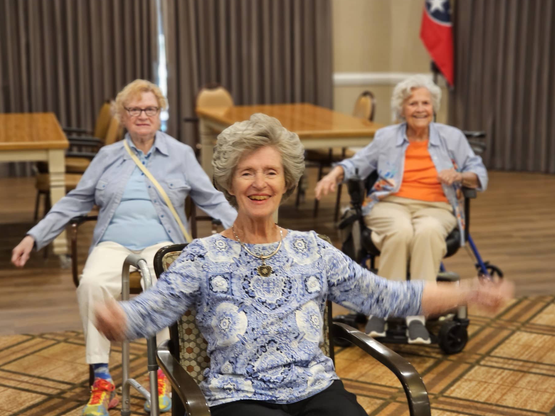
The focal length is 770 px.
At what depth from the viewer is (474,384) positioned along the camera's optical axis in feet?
9.93

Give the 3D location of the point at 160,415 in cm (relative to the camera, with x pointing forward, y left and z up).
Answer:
(280, 42, -75)

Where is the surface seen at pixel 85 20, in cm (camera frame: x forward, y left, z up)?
(799, 198, 194)

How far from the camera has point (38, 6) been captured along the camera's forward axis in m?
7.82

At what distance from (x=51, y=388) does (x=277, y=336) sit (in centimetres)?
155

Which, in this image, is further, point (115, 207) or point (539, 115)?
point (539, 115)

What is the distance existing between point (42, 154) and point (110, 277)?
7.27ft

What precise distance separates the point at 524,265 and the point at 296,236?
3095 millimetres

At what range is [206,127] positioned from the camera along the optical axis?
671cm

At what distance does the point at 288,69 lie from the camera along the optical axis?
8665 millimetres

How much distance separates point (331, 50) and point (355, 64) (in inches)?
18.1

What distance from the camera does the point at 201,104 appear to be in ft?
23.1

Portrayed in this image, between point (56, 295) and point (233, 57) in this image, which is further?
point (233, 57)

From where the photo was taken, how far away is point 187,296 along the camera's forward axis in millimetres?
1825

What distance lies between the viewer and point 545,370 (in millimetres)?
3174

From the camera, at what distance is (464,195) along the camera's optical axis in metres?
3.59

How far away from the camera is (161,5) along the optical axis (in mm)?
8261

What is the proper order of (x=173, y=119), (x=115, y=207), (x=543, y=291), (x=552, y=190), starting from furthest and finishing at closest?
1. (x=173, y=119)
2. (x=552, y=190)
3. (x=543, y=291)
4. (x=115, y=207)

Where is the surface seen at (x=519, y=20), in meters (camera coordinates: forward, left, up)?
(7.87, -2.46, 1.91)

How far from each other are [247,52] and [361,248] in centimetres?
536

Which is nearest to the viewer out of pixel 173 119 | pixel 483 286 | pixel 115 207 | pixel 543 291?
pixel 483 286

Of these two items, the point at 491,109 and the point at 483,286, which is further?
the point at 491,109

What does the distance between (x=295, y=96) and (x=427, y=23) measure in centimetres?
163
